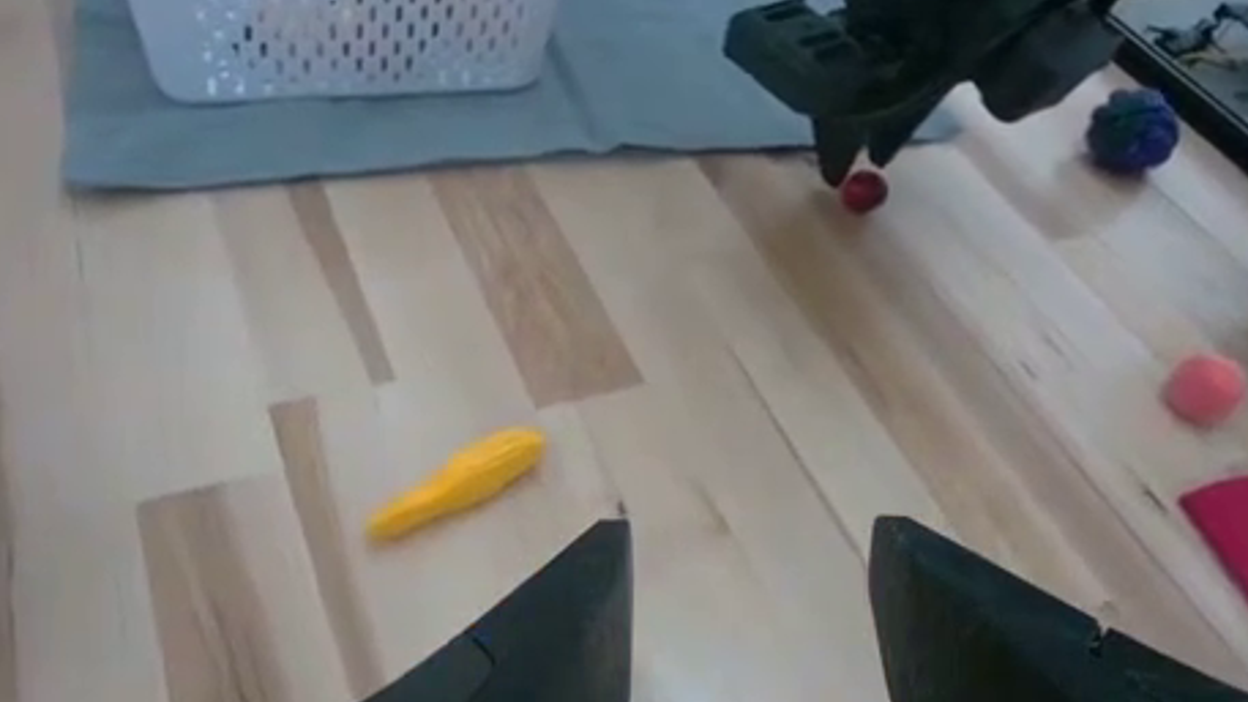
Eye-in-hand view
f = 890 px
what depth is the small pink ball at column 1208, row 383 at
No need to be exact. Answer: 0.40 m
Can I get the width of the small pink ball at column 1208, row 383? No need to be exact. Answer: 0.03 m
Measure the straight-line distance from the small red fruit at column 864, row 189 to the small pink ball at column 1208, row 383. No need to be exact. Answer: 0.18 m
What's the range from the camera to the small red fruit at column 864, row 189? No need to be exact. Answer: 0.45 m
